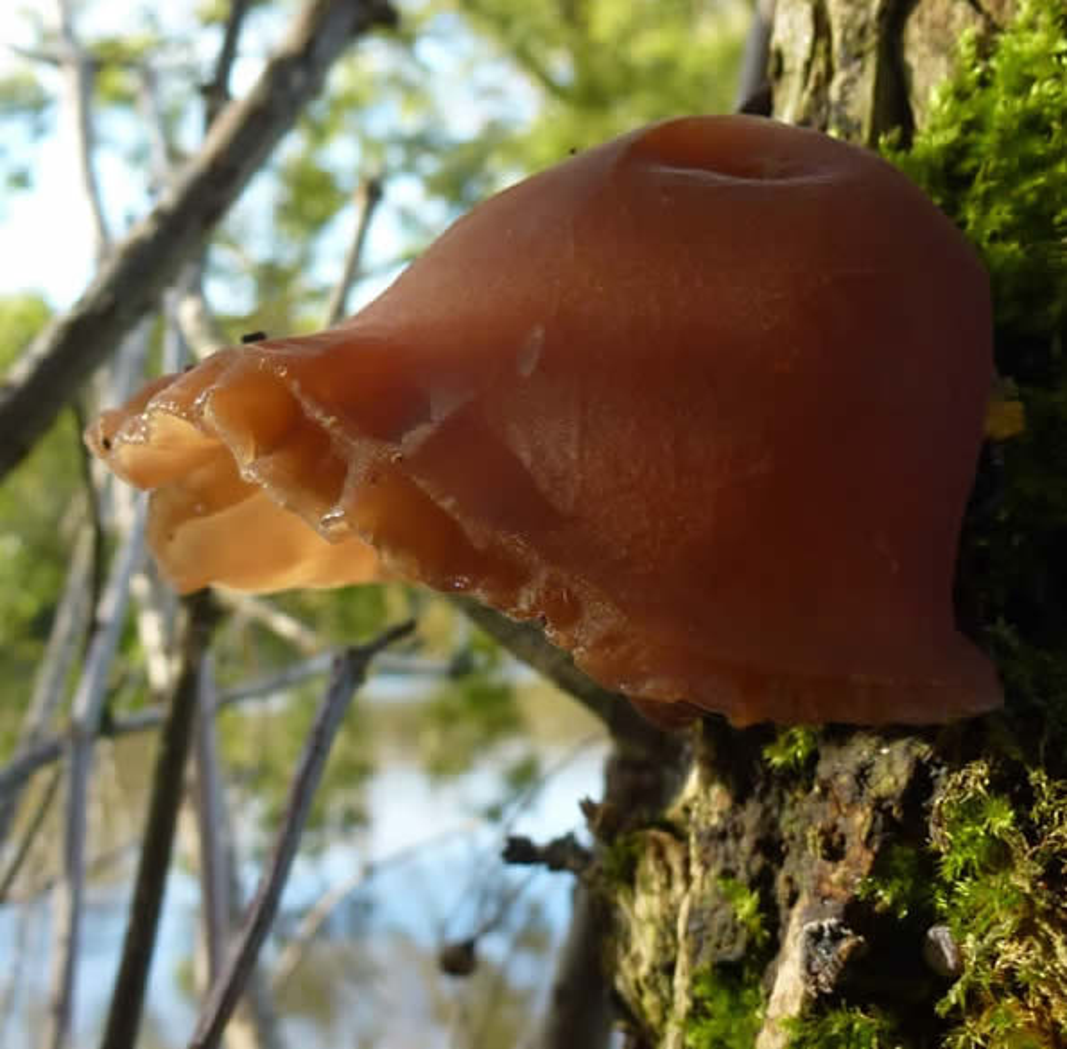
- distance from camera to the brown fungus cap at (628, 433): 11.1cm
